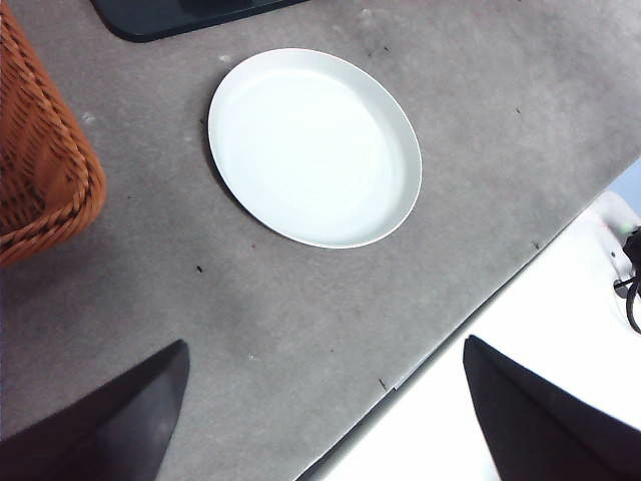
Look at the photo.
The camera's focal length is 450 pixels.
Find the offset of the plate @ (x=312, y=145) from the fingertip point, expressed in the gripper frame. Measure in inches. Head 0.6 inches to the left, 0.4 inches up and 11.5 inches forward.
